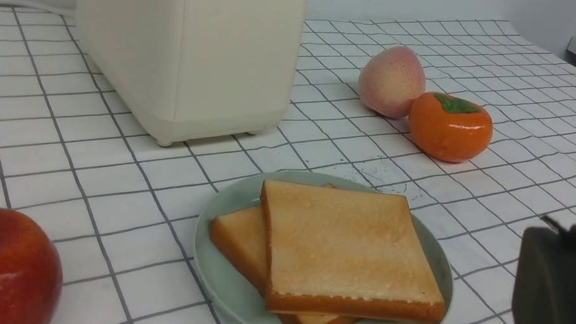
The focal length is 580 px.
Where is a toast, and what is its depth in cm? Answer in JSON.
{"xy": [349, 267], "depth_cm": 37.6}
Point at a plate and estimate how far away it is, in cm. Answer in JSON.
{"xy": [235, 298], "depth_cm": 36.7}
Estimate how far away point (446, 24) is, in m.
1.089
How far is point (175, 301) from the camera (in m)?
0.357
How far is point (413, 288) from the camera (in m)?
0.373
